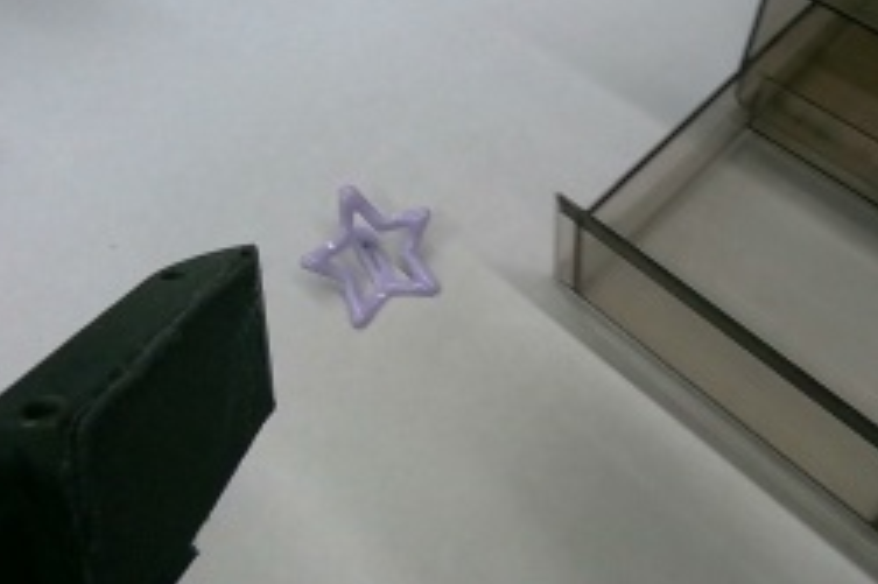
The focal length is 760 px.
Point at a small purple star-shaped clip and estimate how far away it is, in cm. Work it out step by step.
Location: (372, 274)
Edge pixels: (339, 281), (425, 209)
Size in the image = sqrt((425 - 339)^2 + (281 - 209)^2) = 112 px
Real size: about 2.6 cm
Depth = focal length * real size / size in the image = 760 * 2.6 / 112 = 17.6 cm
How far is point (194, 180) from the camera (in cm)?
18.4
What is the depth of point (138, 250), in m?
0.172
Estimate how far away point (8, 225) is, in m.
0.175
